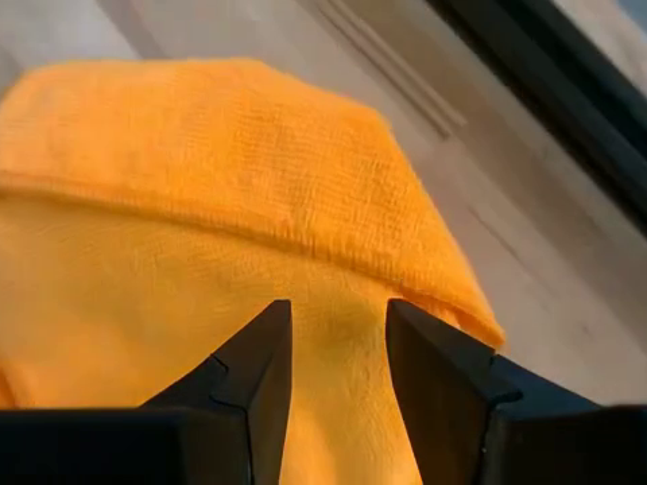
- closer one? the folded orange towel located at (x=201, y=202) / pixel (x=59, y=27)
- the folded orange towel located at (x=201, y=202)
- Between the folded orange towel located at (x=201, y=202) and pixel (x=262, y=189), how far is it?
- 0.7 in
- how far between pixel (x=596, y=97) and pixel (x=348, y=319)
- 4.3 in
